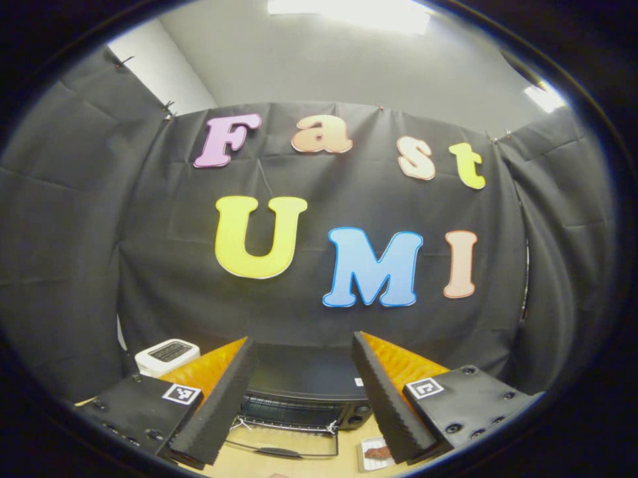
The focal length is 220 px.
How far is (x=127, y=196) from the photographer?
0.715m

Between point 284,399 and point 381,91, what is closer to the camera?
point 284,399

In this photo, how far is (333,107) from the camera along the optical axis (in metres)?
0.823

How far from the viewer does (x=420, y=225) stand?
0.779 m

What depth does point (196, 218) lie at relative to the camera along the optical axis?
2.430 feet

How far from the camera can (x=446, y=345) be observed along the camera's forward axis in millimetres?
697

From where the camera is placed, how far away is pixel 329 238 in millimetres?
755

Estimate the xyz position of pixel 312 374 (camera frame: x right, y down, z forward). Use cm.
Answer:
(-0.7, 40.8, 45.7)

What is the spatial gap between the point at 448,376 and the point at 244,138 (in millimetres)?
1005

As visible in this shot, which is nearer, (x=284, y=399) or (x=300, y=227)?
(x=284, y=399)

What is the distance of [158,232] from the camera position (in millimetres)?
721

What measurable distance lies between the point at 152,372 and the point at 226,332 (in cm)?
36.9

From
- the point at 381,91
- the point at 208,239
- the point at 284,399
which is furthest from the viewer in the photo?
the point at 381,91

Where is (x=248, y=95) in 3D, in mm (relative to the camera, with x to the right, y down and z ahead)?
(-772, -1974, 1904)

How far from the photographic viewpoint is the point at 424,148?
0.810 metres

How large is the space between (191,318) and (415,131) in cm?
136.0

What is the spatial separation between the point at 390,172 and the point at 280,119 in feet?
1.798

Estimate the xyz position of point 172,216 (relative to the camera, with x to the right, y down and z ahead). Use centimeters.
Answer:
(-61.1, -11.6, 73.7)

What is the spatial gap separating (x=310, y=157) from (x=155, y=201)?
2.398ft

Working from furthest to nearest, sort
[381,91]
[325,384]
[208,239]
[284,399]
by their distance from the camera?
[381,91] > [208,239] > [325,384] > [284,399]

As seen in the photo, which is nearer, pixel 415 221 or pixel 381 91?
pixel 415 221

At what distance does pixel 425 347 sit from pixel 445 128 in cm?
119.2

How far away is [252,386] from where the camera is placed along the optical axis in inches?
14.13
